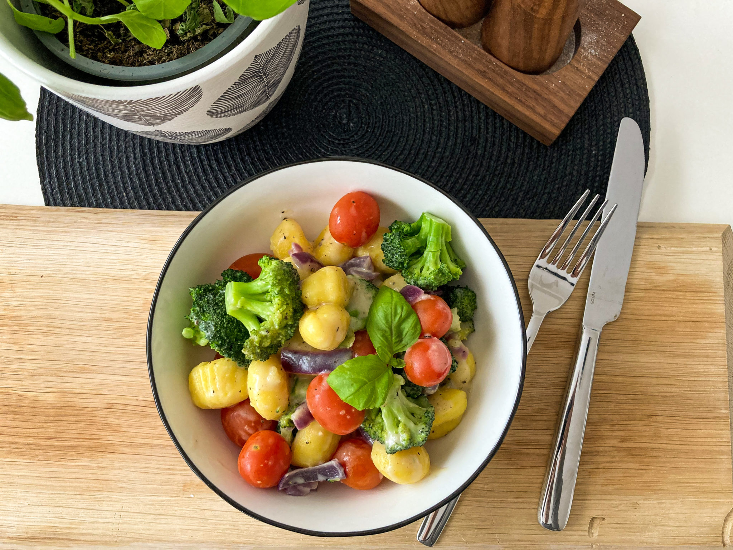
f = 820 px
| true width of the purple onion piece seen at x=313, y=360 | 1 cm |
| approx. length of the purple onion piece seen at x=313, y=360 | 4 cm |
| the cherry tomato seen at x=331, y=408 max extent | 3 cm |
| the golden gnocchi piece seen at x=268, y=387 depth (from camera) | 41 cm |
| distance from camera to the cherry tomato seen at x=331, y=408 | 40 cm |
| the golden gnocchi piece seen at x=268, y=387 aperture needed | 2 cm |
